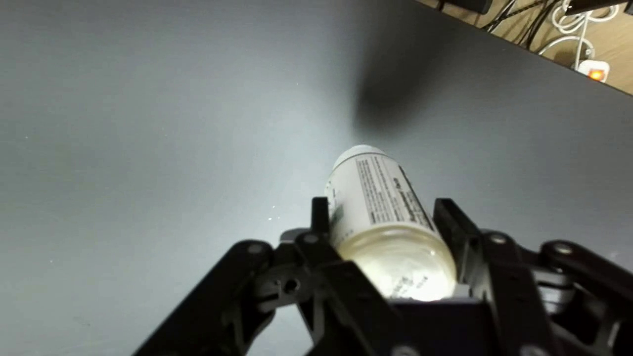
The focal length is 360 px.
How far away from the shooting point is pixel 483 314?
9.1cm

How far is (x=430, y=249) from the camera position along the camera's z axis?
13.2 cm

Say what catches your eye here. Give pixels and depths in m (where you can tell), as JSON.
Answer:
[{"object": "white plug", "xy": [590, 66], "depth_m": 1.114}, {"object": "wood-toned floor", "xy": [620, 45]}]

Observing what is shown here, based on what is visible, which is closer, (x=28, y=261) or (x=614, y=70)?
(x=28, y=261)

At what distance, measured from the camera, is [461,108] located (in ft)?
0.966

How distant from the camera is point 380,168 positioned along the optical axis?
183mm

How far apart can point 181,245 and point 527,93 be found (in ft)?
1.111

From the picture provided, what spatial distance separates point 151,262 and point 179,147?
0.429 feet

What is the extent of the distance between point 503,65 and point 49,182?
42.0 centimetres

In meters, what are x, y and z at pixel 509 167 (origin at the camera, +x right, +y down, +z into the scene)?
(0.162, -0.010, 0.307)

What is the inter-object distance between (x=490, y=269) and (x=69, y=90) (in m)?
0.359

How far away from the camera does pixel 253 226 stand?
0.348 meters

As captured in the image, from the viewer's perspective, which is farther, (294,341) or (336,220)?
(294,341)

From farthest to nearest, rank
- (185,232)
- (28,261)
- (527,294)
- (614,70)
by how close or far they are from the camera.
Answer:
(614,70) > (28,261) > (185,232) > (527,294)

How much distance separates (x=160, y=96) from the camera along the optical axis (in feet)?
1.028

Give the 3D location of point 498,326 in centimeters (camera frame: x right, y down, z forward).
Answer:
(3.9, 3.1, 7.8)

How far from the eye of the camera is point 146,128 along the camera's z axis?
1.065 ft

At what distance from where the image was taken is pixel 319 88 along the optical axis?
29.9cm
